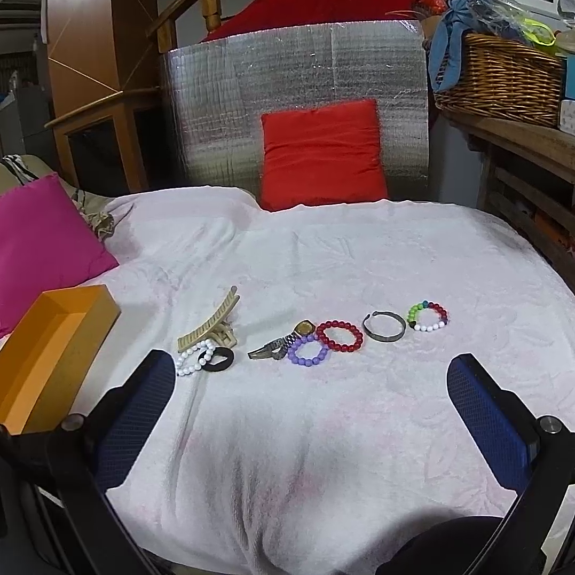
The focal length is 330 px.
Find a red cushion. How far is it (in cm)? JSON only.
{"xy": [321, 154], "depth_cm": 103.1}
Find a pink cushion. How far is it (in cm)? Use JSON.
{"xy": [31, 239], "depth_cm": 58.2}
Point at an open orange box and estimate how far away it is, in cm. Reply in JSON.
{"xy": [53, 340], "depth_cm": 47.0}
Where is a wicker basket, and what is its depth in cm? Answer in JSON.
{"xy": [500, 79], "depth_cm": 60.8}
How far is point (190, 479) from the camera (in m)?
0.28
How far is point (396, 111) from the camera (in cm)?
106.8
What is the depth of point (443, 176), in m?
1.20
